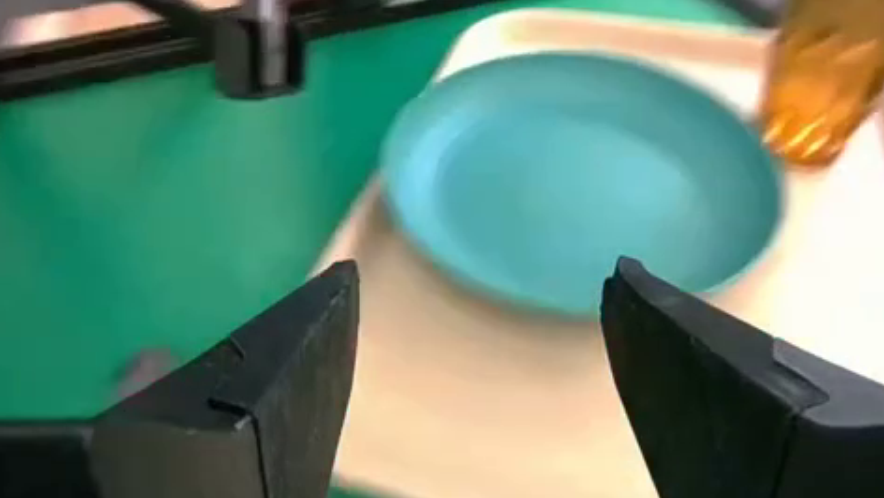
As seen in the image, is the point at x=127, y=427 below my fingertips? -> yes
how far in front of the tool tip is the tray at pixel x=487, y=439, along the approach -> 5 in
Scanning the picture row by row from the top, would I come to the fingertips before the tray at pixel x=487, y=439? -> yes
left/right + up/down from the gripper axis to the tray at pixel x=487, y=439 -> right 1 in and down 6 in
